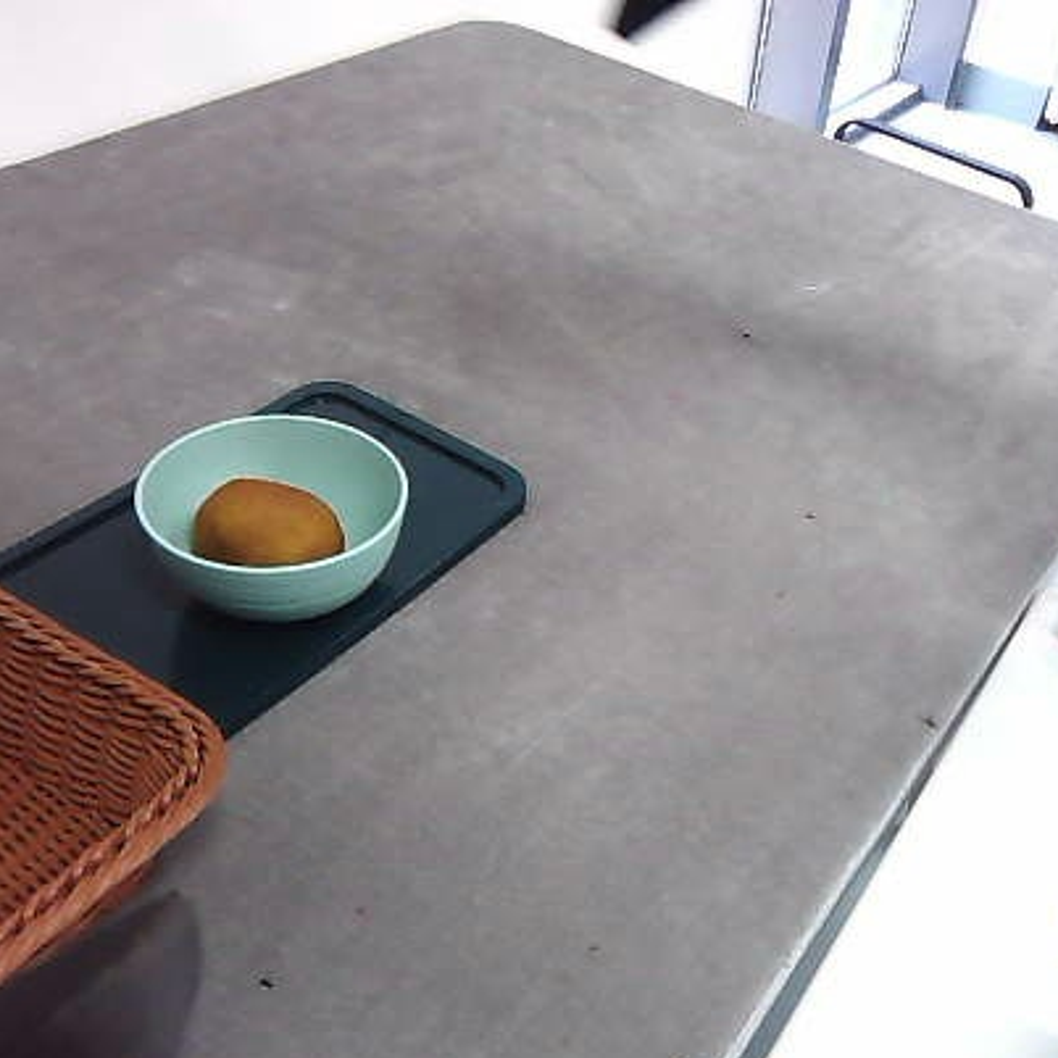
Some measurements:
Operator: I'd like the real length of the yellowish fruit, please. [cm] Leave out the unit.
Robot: 6.6
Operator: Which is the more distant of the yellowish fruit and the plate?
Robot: plate
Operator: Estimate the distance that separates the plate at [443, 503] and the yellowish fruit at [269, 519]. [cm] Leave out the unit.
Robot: 11.7
